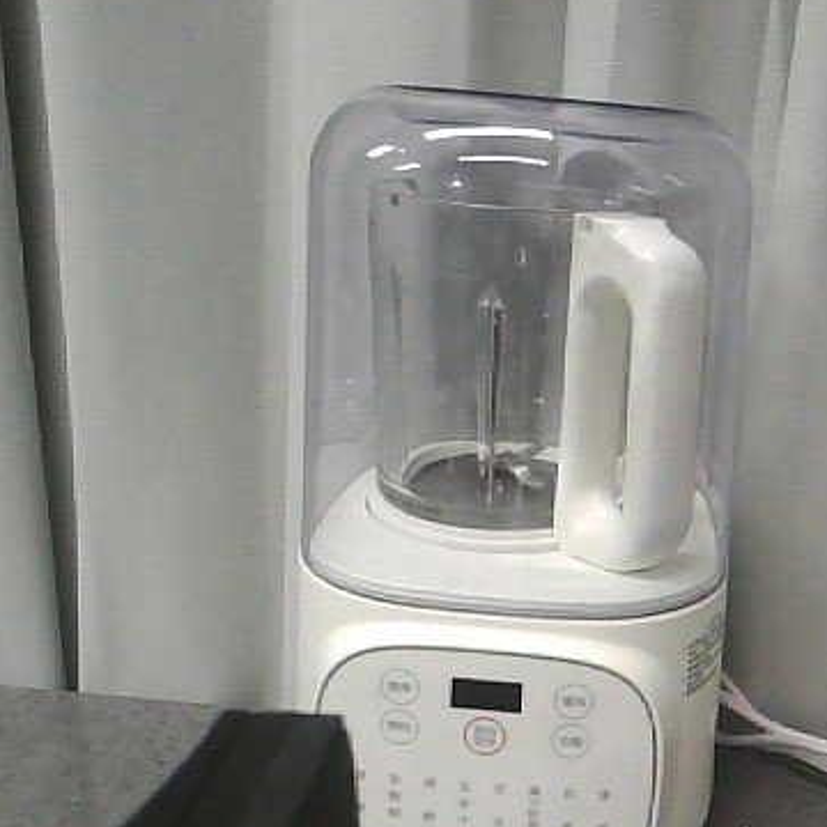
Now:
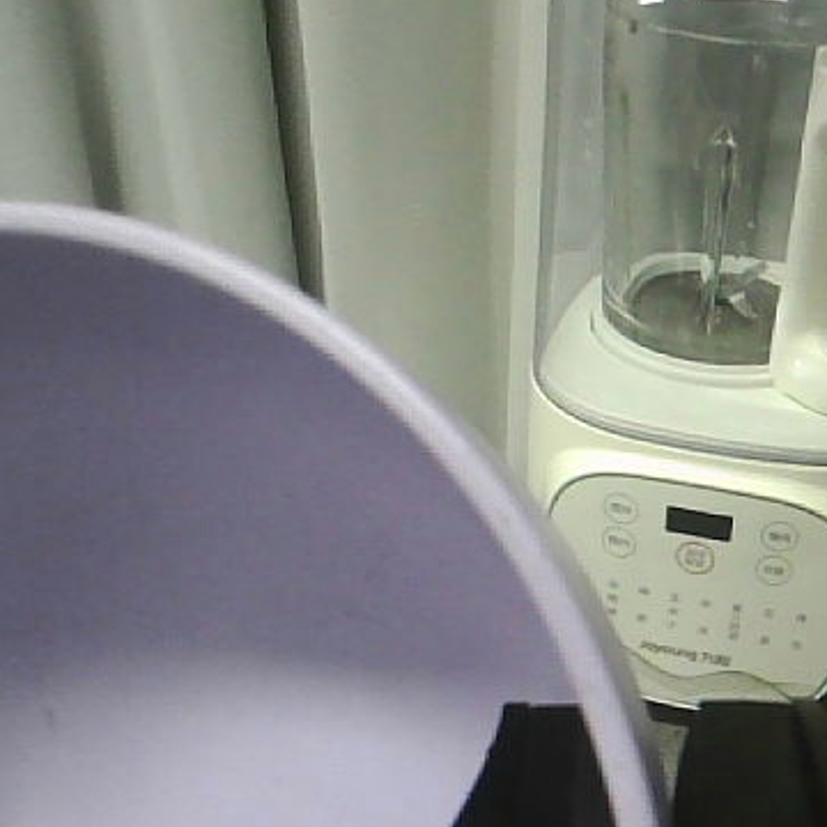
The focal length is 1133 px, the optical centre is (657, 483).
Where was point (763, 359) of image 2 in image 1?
[547, 522]
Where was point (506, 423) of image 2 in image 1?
[282, 642]
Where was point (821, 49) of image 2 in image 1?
[578, 215]
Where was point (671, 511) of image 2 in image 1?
[456, 683]
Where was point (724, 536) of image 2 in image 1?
[515, 706]
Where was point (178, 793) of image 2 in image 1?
out of view
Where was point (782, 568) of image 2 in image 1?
[579, 738]
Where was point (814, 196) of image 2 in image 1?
[584, 353]
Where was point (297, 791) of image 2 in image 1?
out of view
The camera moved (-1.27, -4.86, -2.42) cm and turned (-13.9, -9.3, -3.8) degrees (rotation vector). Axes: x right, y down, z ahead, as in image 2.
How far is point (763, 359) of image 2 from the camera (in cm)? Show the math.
Match in image 1: (547, 522)
Lens distortion: small
With the camera's turn undone = (547, 522) rotated by (13.9, 9.3, 3.8) degrees = (739, 242)
Disparity in y = 242 - 359 = -117 px
Pixels from centre = 242 - 483 = -241 px
Depth = (focal length * move down - pixels from centre * move ahead) / disparity = (1133 * (-4.86) - (-241) * (-2.42)) / (-117) = (-5506.38 - 583.22) / (-117) = -6089.6 / (-117) = 52.0 cm
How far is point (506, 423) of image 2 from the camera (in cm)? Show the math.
Match in image 1: (282, 642)
Lens distortion: small
With the camera's turn undone = (282, 642) rotated by (13.9, 9.3, 3.8) degrees = (478, 346)
Disparity in y = 346 - 423 = -77 px
Pixels from centre = 346 - 483 = -137 px
Depth = (focal length * move down - pixels from centre * move ahead) / disparity = (1133 * (-4.86) - (-137) * (-2.42)) / (-77) = (-5506.38 - 331.54) / (-77) = -5837.92 / (-77) = 75.8 cm
